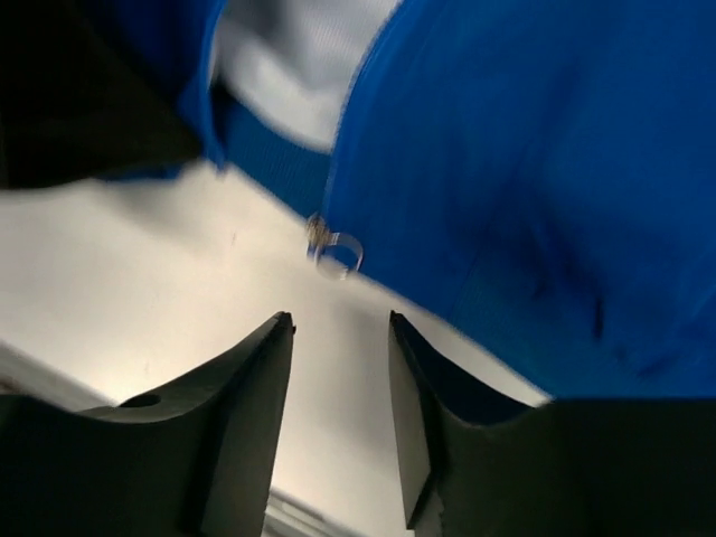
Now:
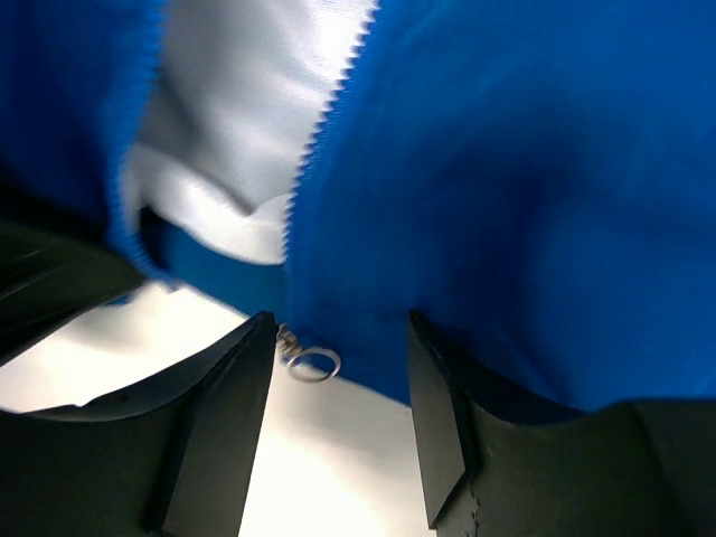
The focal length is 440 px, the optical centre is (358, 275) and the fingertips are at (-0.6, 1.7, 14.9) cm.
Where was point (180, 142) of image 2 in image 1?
[263, 21]
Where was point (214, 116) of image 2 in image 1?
[295, 4]
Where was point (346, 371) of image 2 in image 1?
[367, 270]
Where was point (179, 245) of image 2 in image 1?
[240, 125]
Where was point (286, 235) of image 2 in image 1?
[341, 123]
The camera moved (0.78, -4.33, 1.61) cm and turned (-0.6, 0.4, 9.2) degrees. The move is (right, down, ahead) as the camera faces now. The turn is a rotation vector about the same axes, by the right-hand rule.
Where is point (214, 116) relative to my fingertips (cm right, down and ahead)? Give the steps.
Match in image 1: (295, 4)
Lens distortion: small
With the camera's turn undone = (295, 4) rotated by (0.6, -0.4, -9.2) degrees = (248, 11)
Parallax in y = 11 − 116 = -105 px
Pixels from centre = 11 − 275 = -264 px
Depth = (focal length × move down − pixels from centre × move ahead) / parallax = (440 × (-4.33) − (-264) × 1.61) / (-105) = (-1905.2 − (-425.04)) / (-105) = -1480.16 / (-105) = 14.1 cm
Right of the camera = (x − centre x) × depth / focal length = (214 − 358) × 14.1 / 440 = -4.6 cm
Down from the camera = (y − centre y) × depth / focal length = (116 − 275) × 14.1 / 440 = -5.1 cm
Offset = (right, down, depth) − fingertips = (-4.6, -5.1, 14.1) − (-0.6, 1.7, 14.9) = (-4.0, -6.8, -0.8) cm
Would closing now pinch that exact spot? no
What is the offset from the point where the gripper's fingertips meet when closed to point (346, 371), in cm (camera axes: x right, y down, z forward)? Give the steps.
Match in image 1: (367, 270)
Lens distortion: small
With the camera's turn undone = (367, 270) rotated by (0.6, -0.4, -9.2) degrees = (363, 264)
Parallax in y = 264 − 371 = -107 px
Pixels from centre = 264 − 275 = -11 px
Depth = (focal length × move down − pixels from centre × move ahead) / parallax = (440 × (-4.33) − (-11) × 1.61) / (-107) = (-1905.2 − (-17.71)) / (-107) = -1887.49 / (-107) = 17.6 cm
Right of the camera = (x − centre x) × depth / focal length = (346 − 358) × 17.6 / 440 = -0.5 cm
Down from the camera = (y − centre y) × depth / focal length = (371 − 275) × 17.6 / 440 = 3.8 cm
Offset = (right, down, depth) − fingertips = (-0.5, 3.8, 17.6) − (-0.6, 1.7, 14.9) = (0.1, 2.1, 2.7) cm
Would closing now pinch that exact spot? no
